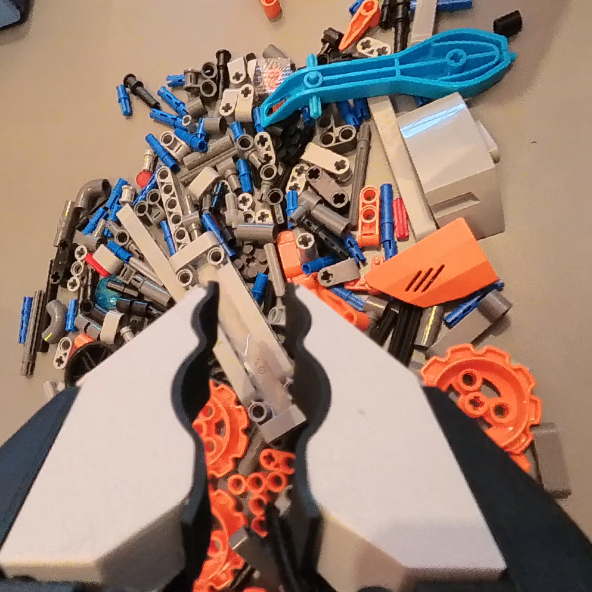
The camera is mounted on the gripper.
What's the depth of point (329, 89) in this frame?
19.9 centimetres
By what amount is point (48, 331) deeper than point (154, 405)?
13.2 centimetres
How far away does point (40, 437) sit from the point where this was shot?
7.6 centimetres
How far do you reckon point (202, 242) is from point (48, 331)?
8.9 centimetres
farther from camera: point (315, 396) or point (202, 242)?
point (202, 242)
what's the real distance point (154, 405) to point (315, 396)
3.2 centimetres
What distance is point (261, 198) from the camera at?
21.1 centimetres
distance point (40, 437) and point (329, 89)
17.0 centimetres
